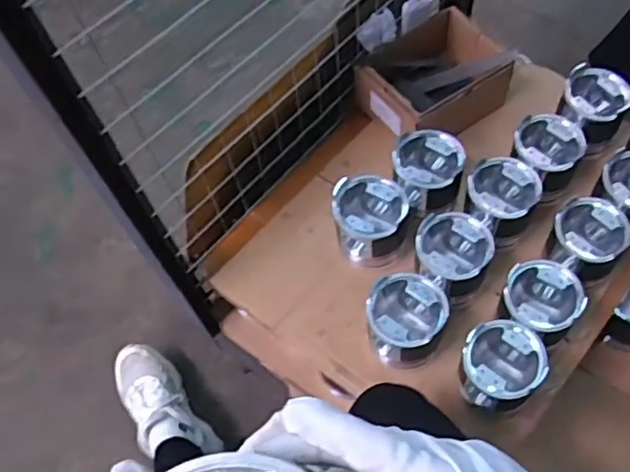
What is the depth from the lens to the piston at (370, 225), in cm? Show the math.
Edges: (370, 174), (370, 265)
Physical size across the view ≈ 12.5 cm
Size in pixels = 265 − 174 = 91 px
Focal length ≈ 630 px
Depth = focal length × physical size / size in pixels = 630 × 12.5 / 91 = 86.5 cm
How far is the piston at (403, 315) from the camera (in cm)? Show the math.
Edges: (406, 272), (406, 368)
Physical size across the view ≈ 12.3 cm
Size in pixels = 368 − 272 = 96 px
Depth = focal length × physical size / size in pixels = 630 × 12.3 / 96 = 80.7 cm
